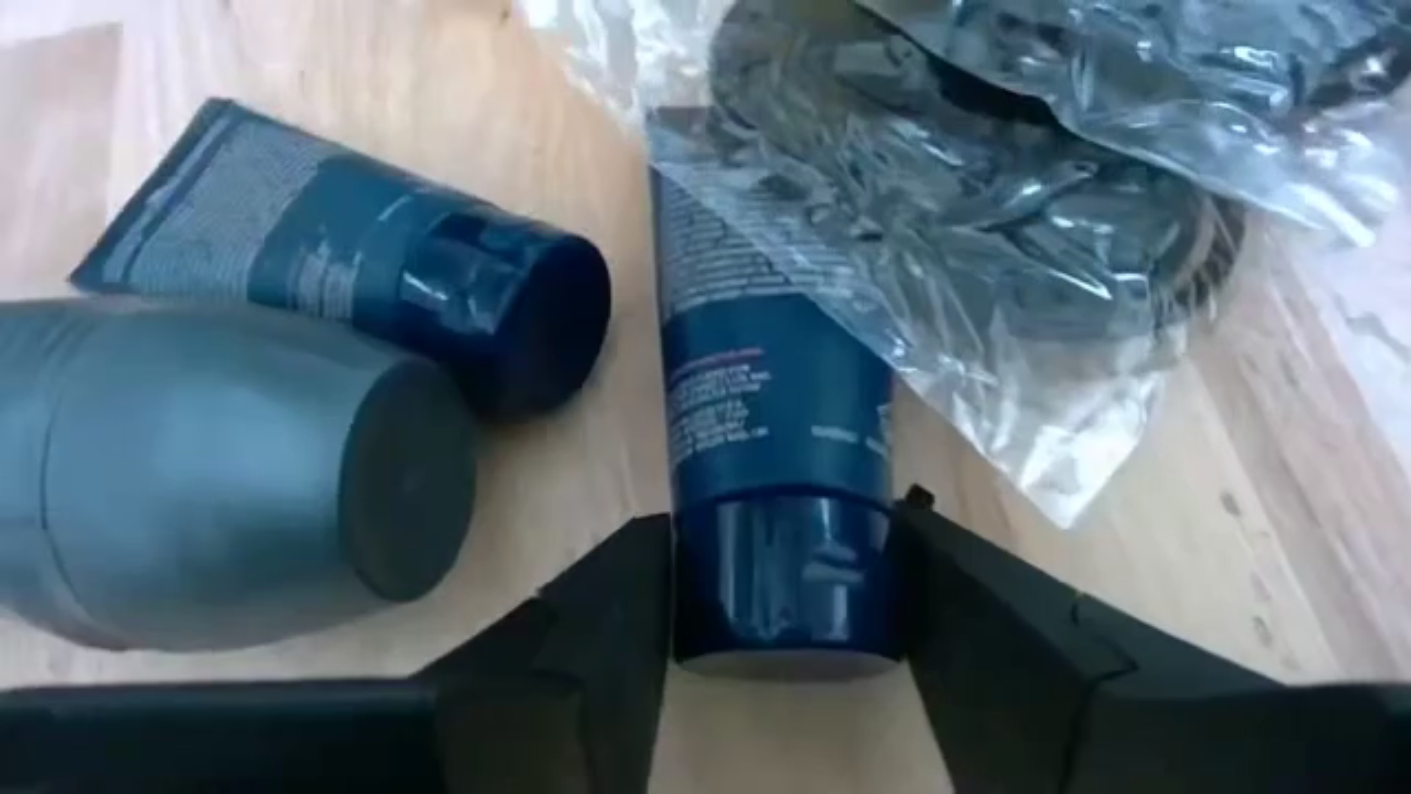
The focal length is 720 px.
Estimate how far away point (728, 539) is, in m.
0.092
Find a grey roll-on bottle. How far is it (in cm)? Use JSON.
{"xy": [237, 464], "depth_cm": 8.5}
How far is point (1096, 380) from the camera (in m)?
0.109
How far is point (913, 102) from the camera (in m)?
0.111
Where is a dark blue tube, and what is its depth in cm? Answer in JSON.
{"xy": [777, 384], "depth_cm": 9.6}
